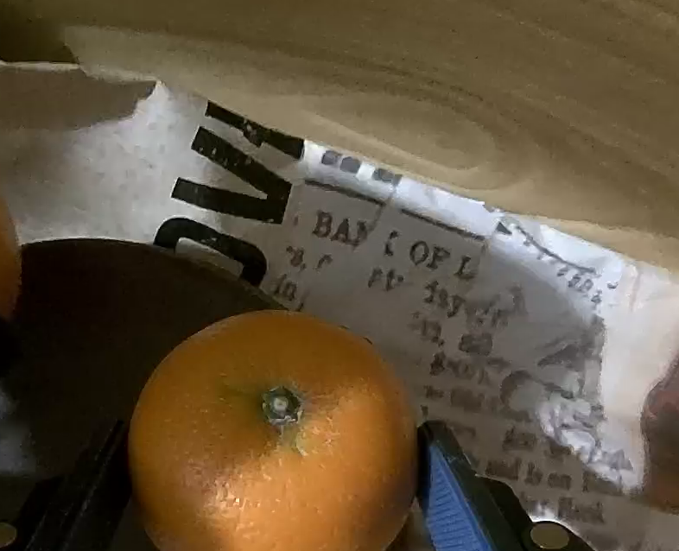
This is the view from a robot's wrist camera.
Operator: Is it the case that the spot at column 38, row 367 lies farther from the camera than the spot at column 437, row 98? (Y/N)
Robot: N
Operator: distance from the spot at column 92, row 253 to the spot at column 573, row 395? In mm, please. Digits only.
Robot: 178
Operator: Does the spot at column 155, row 432 or the spot at column 573, row 395 sit farther from the camera?
Robot: spot at column 573, row 395
Operator: The spot at column 344, row 198: less than 80 mm from camera? (Y/N)
Robot: N
